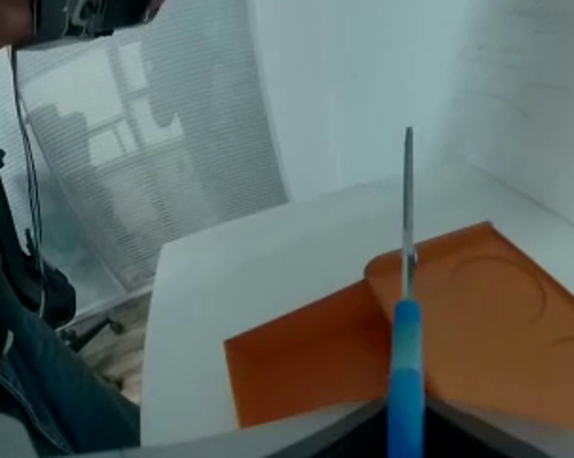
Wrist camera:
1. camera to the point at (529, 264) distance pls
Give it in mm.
The point at (529, 264) sits about 179 millimetres away.
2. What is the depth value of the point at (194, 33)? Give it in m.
Looks like 1.151 metres.
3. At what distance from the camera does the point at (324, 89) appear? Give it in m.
Somewhere near 1.286 metres.
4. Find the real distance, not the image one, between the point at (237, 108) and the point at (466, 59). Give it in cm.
Somewhere around 107.8 centimetres.
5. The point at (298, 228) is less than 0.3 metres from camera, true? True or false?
False
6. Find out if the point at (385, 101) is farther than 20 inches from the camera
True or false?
True
